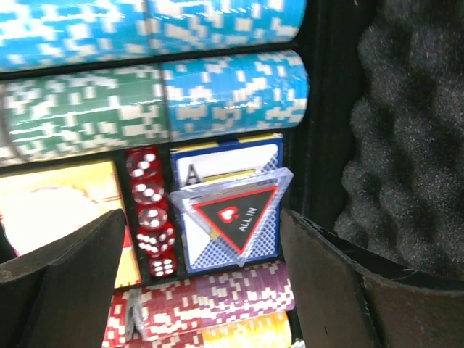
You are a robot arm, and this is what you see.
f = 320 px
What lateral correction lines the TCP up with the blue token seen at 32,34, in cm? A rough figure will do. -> left 6 centimeters
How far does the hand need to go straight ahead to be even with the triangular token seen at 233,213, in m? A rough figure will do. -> 0.03 meters
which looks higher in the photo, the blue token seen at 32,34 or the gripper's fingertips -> the blue token seen at 32,34
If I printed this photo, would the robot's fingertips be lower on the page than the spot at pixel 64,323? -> no
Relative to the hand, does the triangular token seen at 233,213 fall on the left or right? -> right
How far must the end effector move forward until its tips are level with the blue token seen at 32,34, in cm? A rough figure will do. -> 4 centimeters
